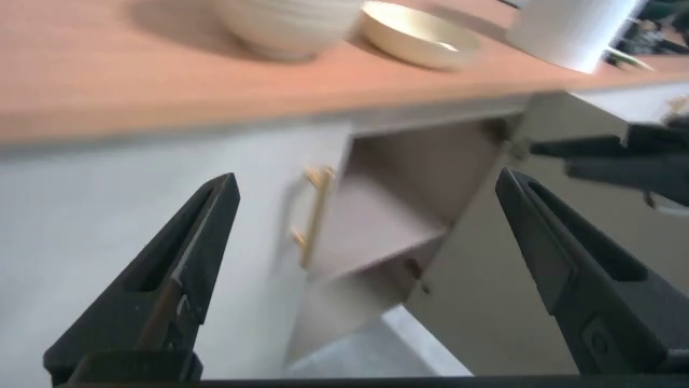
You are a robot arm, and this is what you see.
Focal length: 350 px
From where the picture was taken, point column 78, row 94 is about 20.7 centimeters away.
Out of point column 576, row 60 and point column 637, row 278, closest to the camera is point column 637, row 278.
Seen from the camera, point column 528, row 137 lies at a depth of 58.5 centimeters.
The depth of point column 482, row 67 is 45.4 centimeters.
